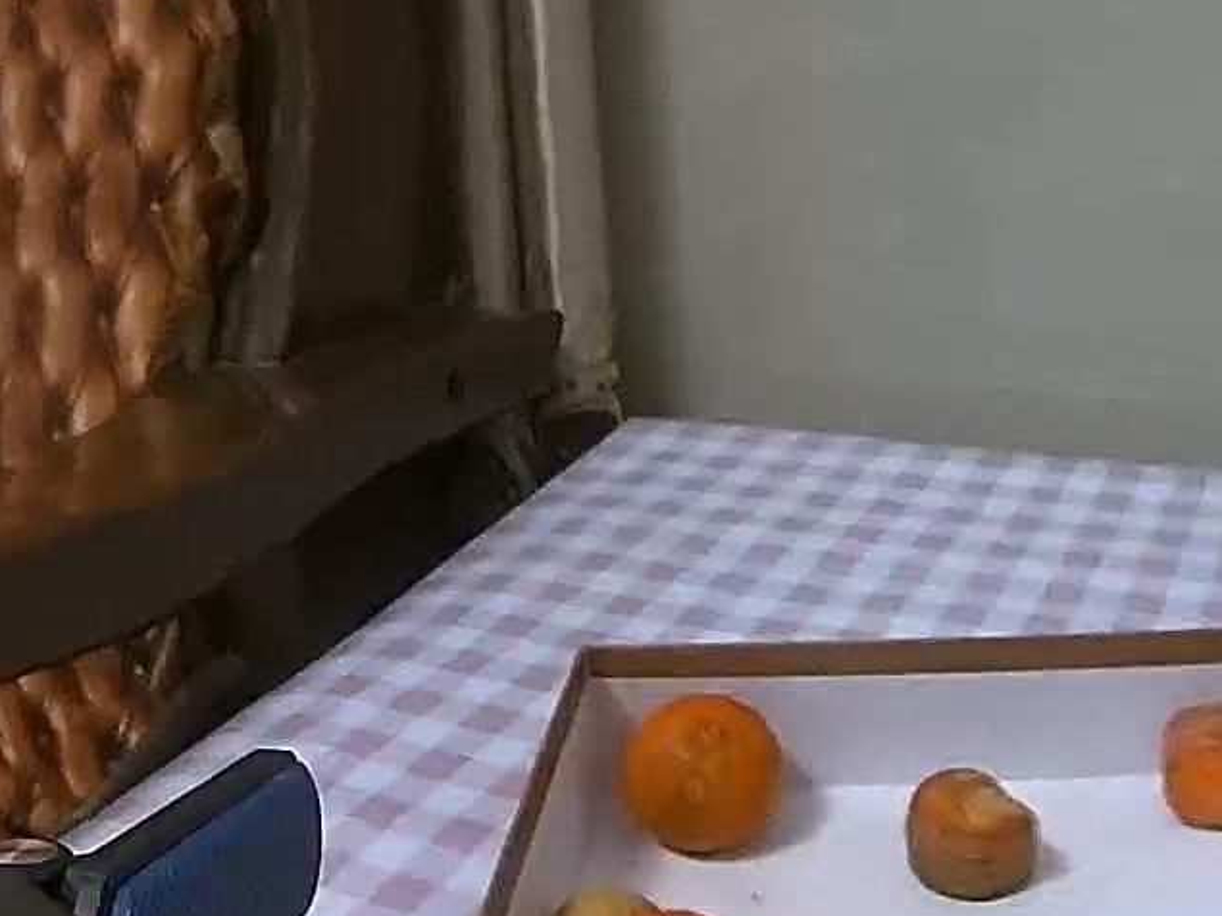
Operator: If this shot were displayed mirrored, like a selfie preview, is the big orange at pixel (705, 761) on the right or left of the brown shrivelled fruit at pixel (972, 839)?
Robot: right
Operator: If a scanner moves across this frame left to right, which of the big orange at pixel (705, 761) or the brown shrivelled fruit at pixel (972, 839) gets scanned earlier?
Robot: the big orange
